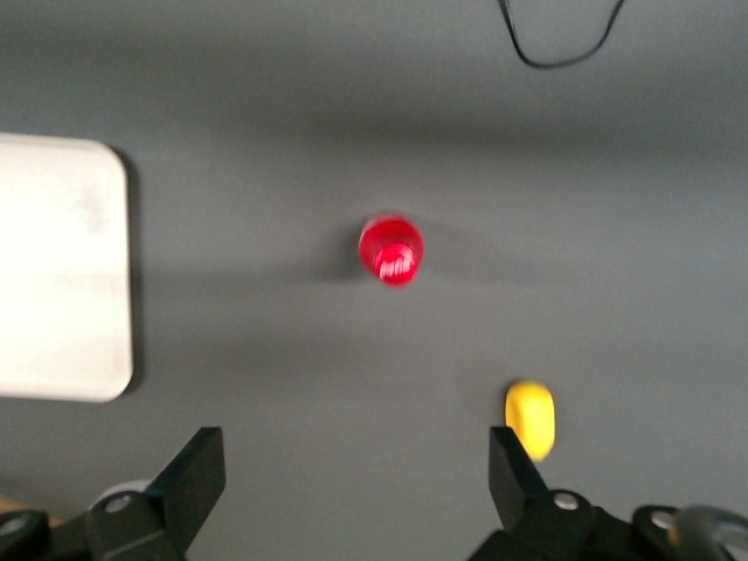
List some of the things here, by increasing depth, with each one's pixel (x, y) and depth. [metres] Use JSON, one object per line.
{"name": "red bottle", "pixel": [390, 247], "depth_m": 0.282}
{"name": "yellow oval object", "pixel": [530, 410], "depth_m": 0.452}
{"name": "white rectangular tray", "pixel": [66, 314], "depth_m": 0.459}

